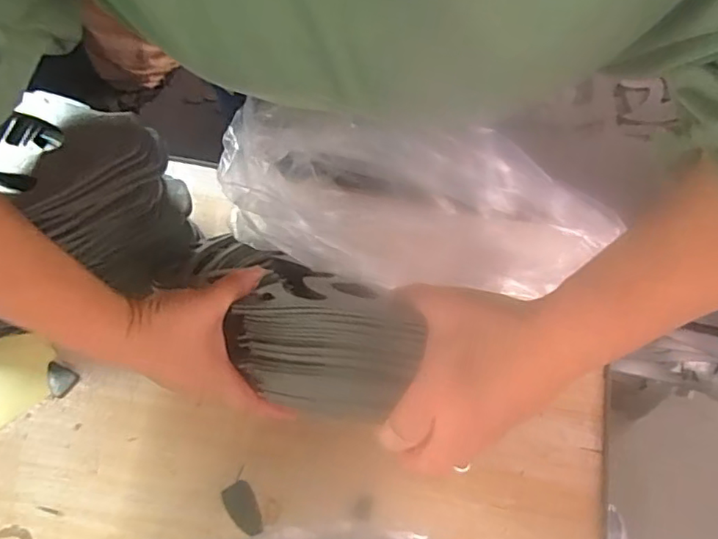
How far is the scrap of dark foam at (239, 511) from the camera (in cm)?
46.2
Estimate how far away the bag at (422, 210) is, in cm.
49.3
